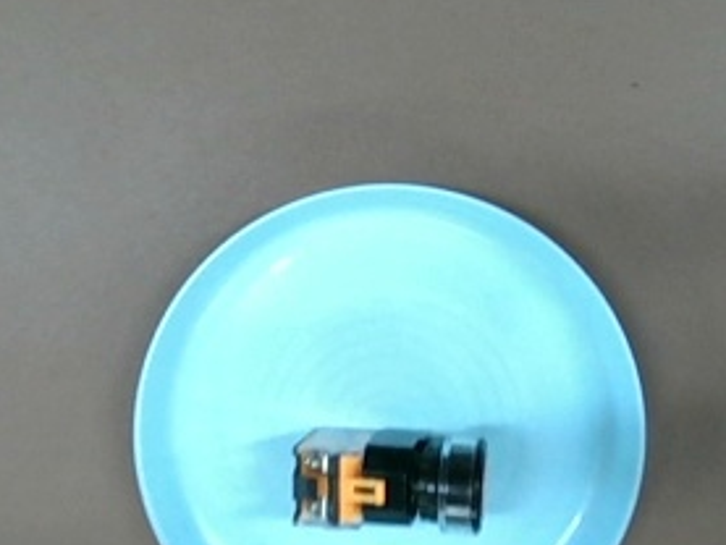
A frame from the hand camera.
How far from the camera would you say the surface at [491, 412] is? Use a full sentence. The z-distance from the camera to the surface at [491, 412] is 379 millimeters.
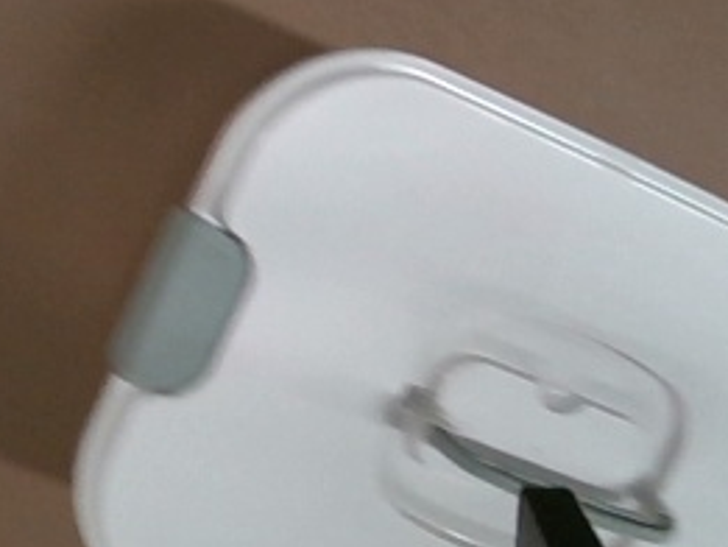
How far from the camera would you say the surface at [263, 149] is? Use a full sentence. The z-distance from the camera to the surface at [263, 149] is 386 millimeters.
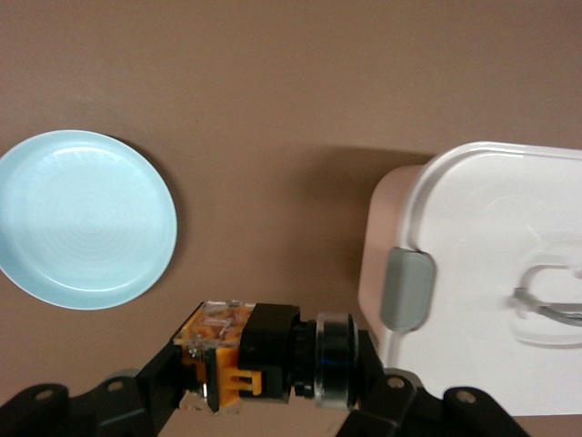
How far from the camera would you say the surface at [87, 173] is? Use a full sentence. The z-distance from the camera to the surface at [87, 173] is 360 millimeters.
